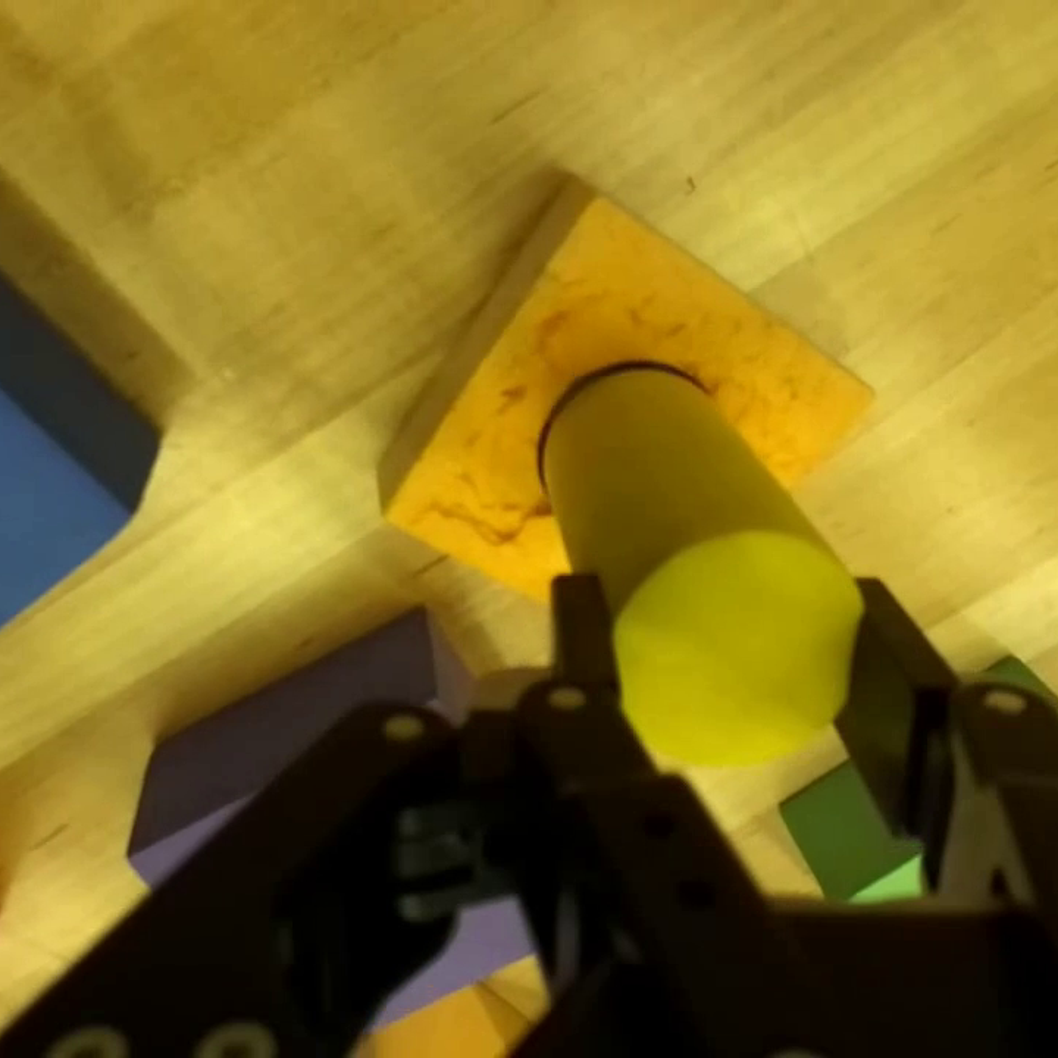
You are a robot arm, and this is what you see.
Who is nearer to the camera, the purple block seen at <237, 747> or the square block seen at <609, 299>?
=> The square block
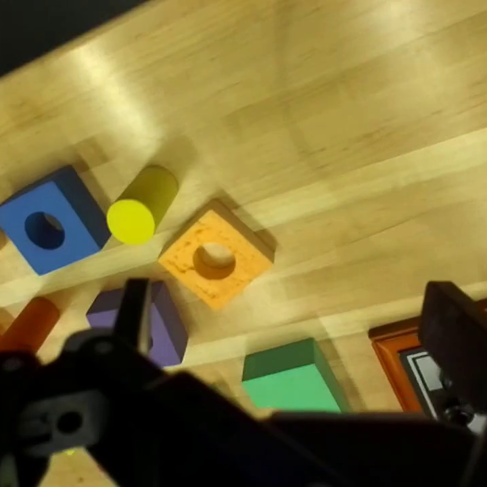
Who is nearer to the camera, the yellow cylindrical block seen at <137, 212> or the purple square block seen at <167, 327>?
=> The yellow cylindrical block
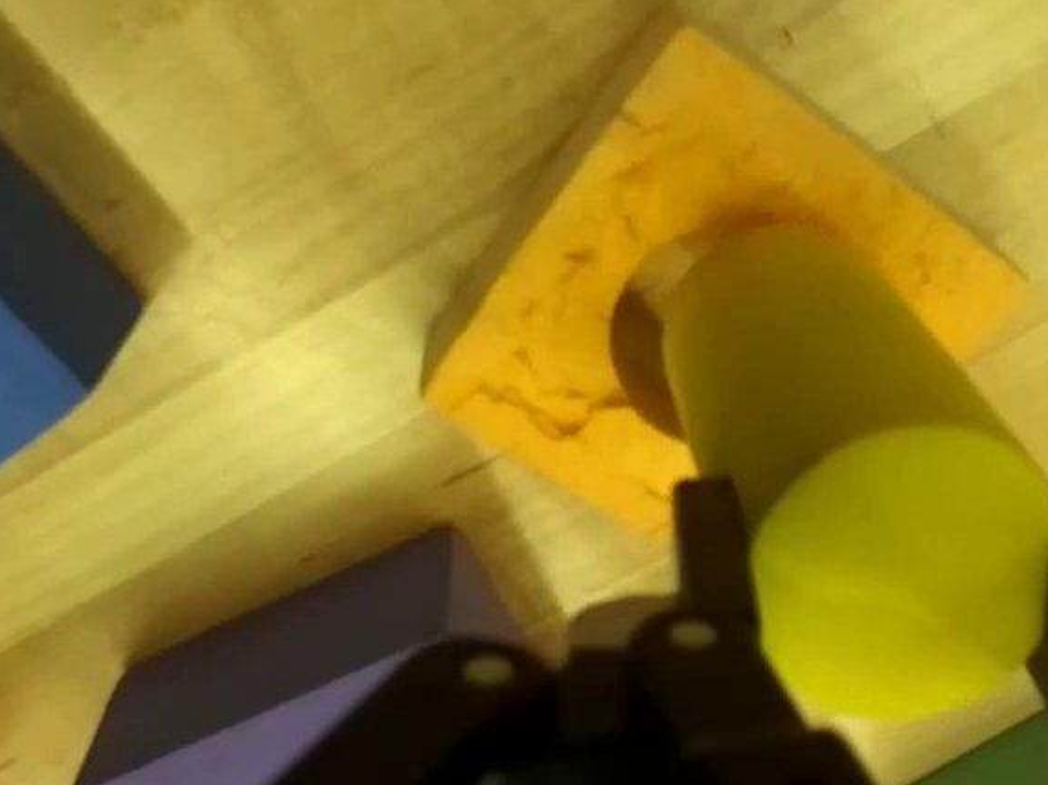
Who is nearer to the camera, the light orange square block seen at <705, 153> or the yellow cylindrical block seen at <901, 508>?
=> The yellow cylindrical block
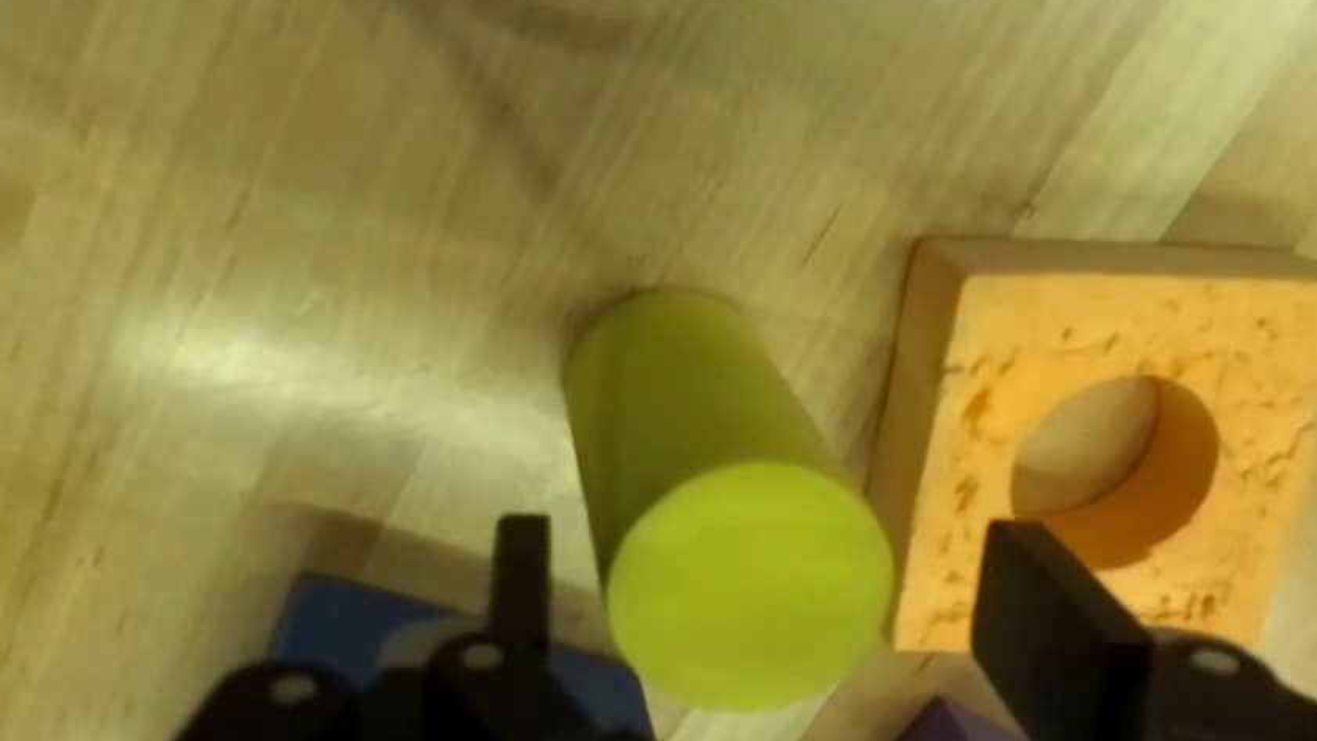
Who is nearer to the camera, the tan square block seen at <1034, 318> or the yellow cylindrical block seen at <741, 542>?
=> The yellow cylindrical block
